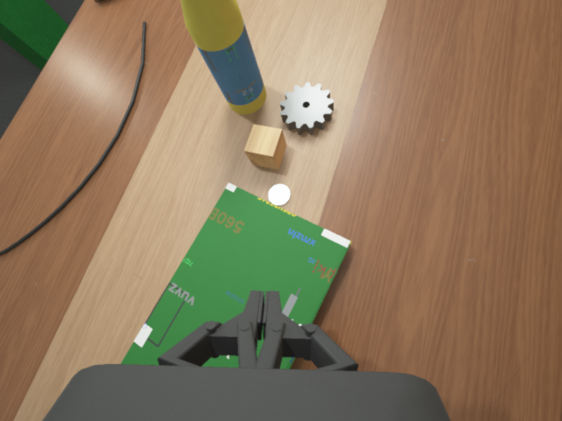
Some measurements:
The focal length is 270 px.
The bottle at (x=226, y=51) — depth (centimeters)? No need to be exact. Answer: Approximately 22 cm.
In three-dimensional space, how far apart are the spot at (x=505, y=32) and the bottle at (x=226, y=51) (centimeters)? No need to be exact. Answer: Approximately 27 cm.
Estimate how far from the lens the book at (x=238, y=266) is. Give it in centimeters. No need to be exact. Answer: Approximately 23 cm.
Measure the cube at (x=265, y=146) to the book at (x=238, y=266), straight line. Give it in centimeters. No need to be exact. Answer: Approximately 11 cm.
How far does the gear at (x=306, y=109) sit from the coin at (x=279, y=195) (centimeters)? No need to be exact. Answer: Approximately 9 cm.
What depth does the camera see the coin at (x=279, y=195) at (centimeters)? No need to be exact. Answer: Approximately 26 cm.
